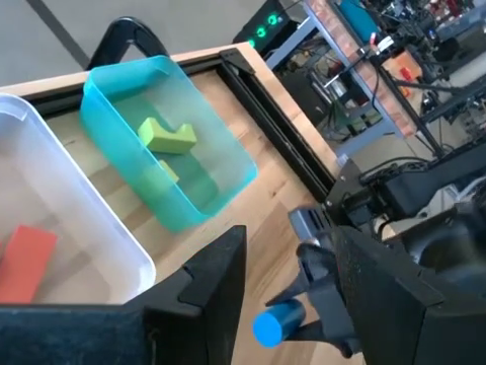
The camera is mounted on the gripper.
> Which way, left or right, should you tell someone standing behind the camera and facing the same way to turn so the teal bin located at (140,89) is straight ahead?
left
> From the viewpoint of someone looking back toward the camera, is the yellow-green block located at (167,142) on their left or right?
right
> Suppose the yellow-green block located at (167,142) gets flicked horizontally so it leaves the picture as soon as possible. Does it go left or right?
left
